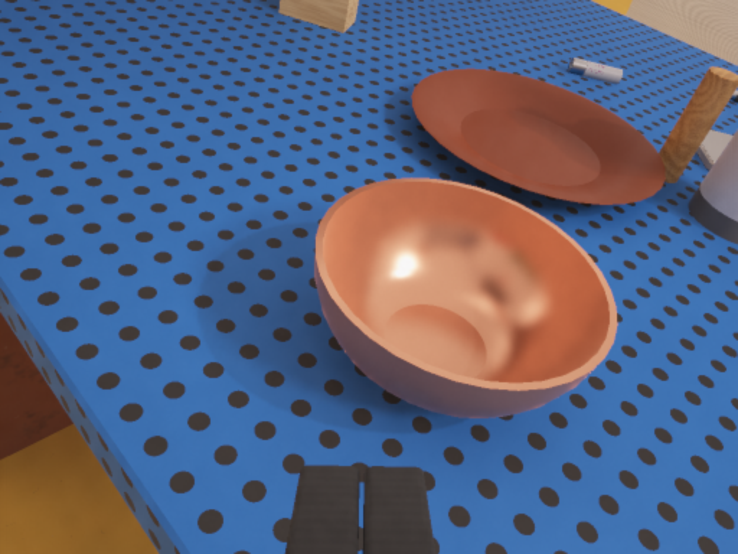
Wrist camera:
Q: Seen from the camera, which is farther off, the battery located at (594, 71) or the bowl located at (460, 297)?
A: the battery
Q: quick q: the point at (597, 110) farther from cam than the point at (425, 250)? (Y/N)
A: Y
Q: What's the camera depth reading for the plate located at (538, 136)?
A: 45.3 centimeters
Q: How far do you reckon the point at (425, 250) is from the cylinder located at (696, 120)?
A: 25.3 centimeters
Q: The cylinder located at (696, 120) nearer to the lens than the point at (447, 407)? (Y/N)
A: N
